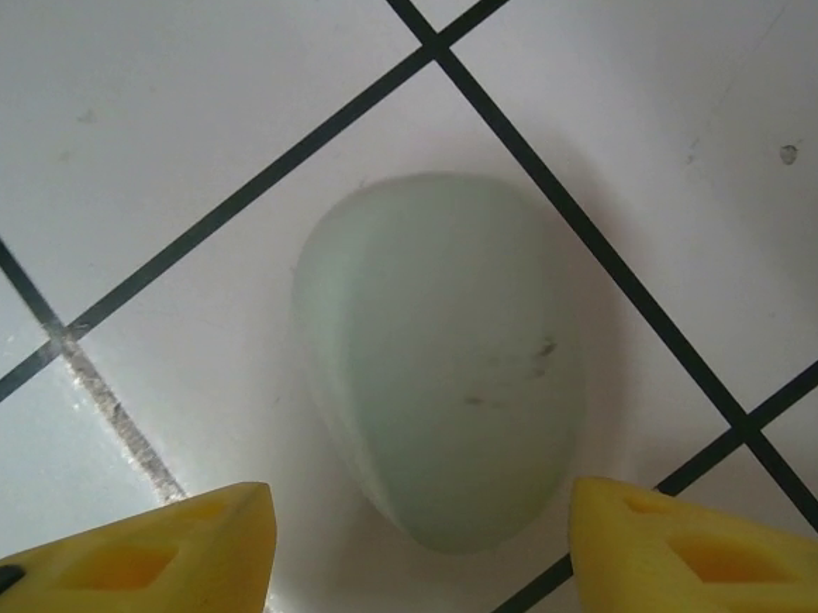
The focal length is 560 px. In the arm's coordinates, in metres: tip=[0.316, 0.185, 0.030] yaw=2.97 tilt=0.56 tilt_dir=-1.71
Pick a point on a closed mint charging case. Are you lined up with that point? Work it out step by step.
Closed mint charging case: at (445, 362)
Where the gripper would land: (422, 490)
Error right in the picture ≈ 0.005 m
Error up in the picture ≈ 0.024 m
Picture right, in the arm's axes = (cos(yaw), sin(yaw)) = (cos(2.97), sin(2.97)) = (-0.985, 0.171)
Picture up, in the arm's axes = (-sin(yaw), cos(yaw)) = (-0.171, -0.985)
Move = error right × picture right + error up × picture up = 0.005 × (-0.985, 0.171) + 0.024 × (-0.171, -0.985) = (-0.009, -0.023) m
New position = tip + move = (0.316, 0.185) + (-0.009, -0.023) = (0.307, 0.162) m
Length of the move = √((-0.009)² + (-0.023)²) = 0.025 m
Lined up (within 0.02 m)? 0.025 ≥ 0.02, so no
